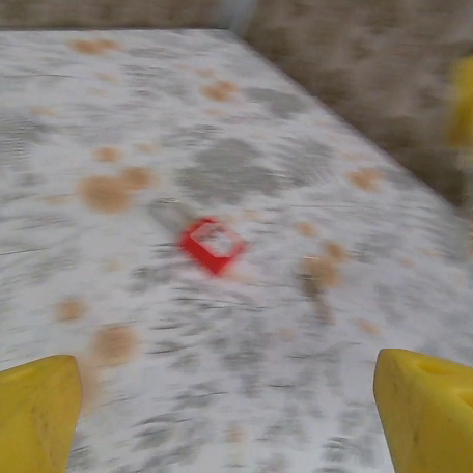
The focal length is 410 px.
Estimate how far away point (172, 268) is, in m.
0.333
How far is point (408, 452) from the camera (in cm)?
7.9
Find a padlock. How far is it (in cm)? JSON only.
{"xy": [209, 242], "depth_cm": 34.0}
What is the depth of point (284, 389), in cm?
29.7
